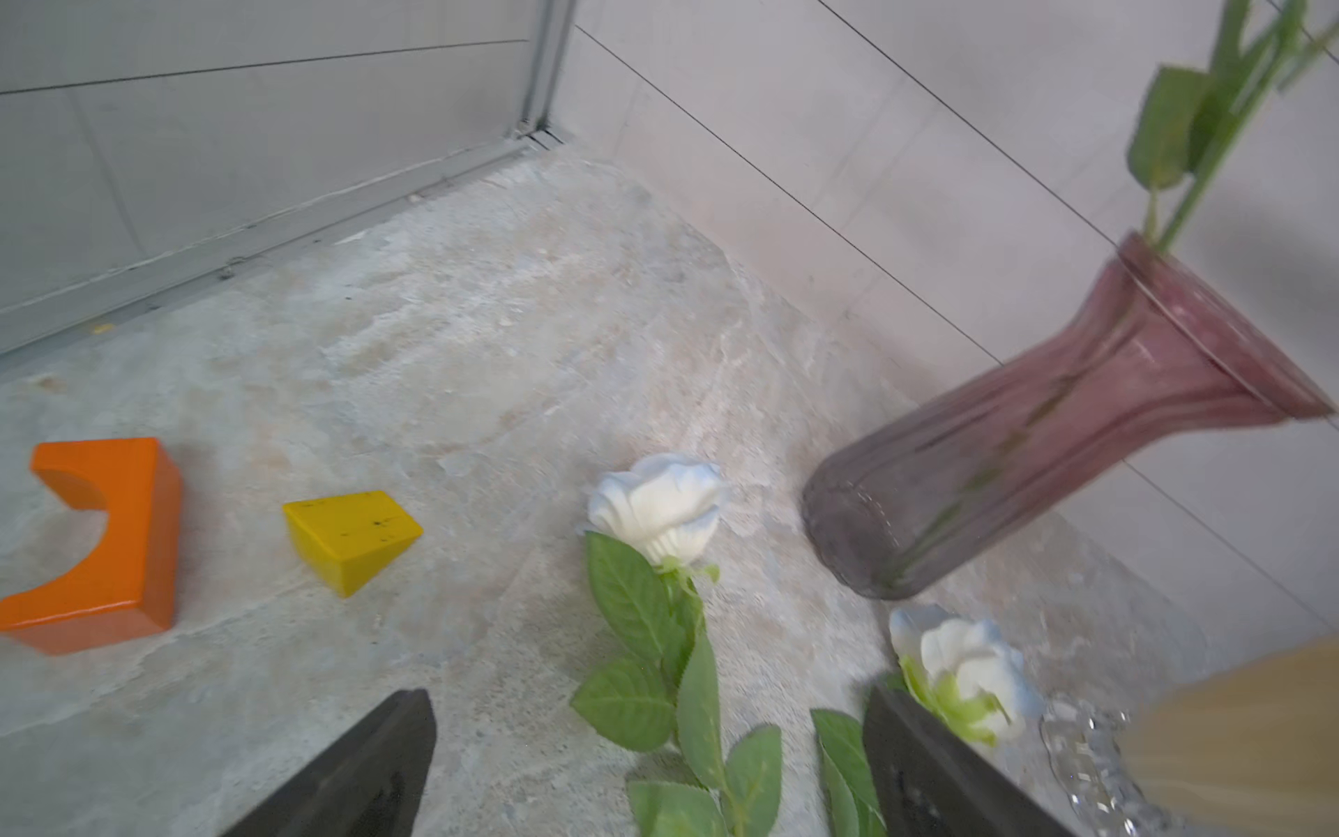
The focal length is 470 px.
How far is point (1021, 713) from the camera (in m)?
0.253
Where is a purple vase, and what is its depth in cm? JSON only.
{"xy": [1160, 364], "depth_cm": 19.9}
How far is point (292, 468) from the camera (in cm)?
20.8
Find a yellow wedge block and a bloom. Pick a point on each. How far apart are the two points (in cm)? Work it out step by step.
Yellow wedge block: at (351, 533), depth ~ 17.7 cm
Bloom: at (657, 503), depth ~ 21.9 cm
Difference in the image plane ~ 11.6 cm
Depth difference = 21.9 - 17.7 = 4.2 cm
Distance = sqrt(difference in the image plane**2 + depth difference**2) = sqrt(11.6**2 + 4.2**2) = 12.3 cm
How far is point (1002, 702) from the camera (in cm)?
25.2
